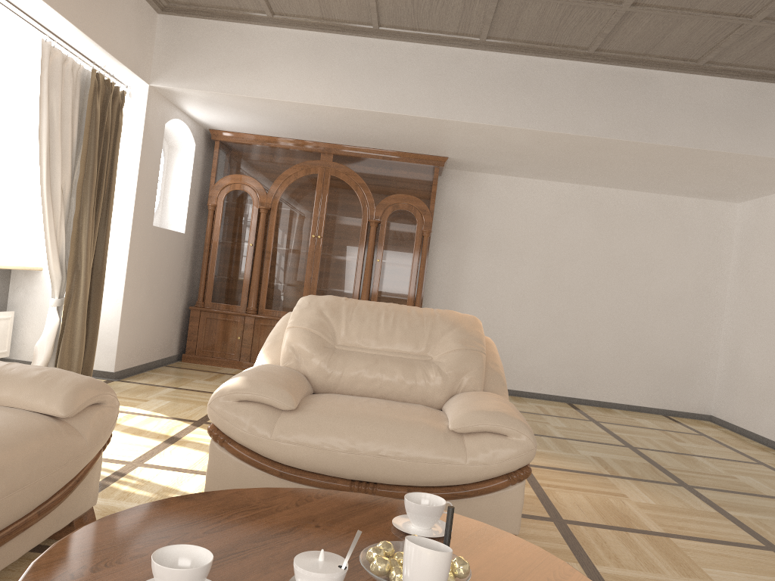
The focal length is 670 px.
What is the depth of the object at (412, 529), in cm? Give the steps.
Edges: (392, 522), (444, 530)
Real size ≈ 13.1 cm
Apparent size = √((444 − 392)² + (530 − 522)²) = 53 px
Distance from the camera = focal length × real size / apparent size = 670 × 13.1 / 53 = 165.6 cm
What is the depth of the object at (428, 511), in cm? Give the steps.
Edges: (404, 504), (447, 504)
Real size ≈ 10.5 cm
Apparent size = 447 − 404 = 43 px
Distance from the camera = focal length × real size / apparent size = 670 × 10.5 / 43 = 163.6 cm
